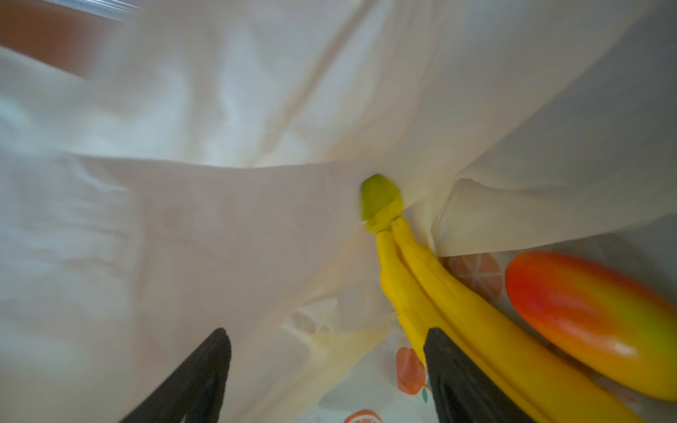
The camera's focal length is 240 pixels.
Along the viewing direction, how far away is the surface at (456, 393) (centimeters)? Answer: 7.6 centimeters
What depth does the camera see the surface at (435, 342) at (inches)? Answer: 3.5 inches
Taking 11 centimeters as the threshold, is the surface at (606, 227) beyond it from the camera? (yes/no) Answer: yes
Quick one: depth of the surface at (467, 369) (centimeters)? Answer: 7.1 centimeters
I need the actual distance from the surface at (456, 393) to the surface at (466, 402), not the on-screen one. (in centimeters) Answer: 0.5 centimeters
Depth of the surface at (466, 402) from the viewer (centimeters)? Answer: 7.1 centimeters
